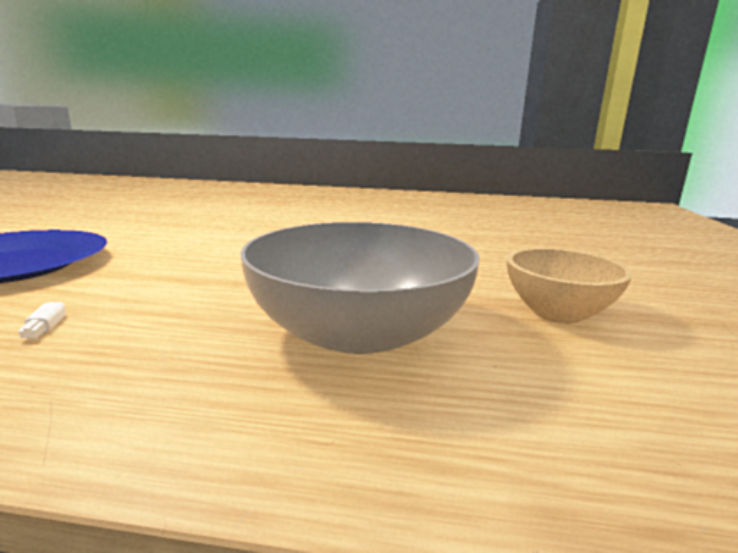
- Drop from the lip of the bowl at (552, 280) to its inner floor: 4.0 centimetres
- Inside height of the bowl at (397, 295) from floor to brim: 6.7 centimetres
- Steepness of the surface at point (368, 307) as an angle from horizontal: 83 deg
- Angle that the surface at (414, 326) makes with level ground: 63 deg
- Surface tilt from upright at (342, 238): 11 deg
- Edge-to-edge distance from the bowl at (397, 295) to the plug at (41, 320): 16.3 centimetres
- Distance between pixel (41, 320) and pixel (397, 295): 28.8 centimetres
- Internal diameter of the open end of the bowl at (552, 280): 9.4 centimetres
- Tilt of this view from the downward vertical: 70 deg
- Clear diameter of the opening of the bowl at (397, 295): 17.5 centimetres
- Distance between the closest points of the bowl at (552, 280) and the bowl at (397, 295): 4.9 centimetres
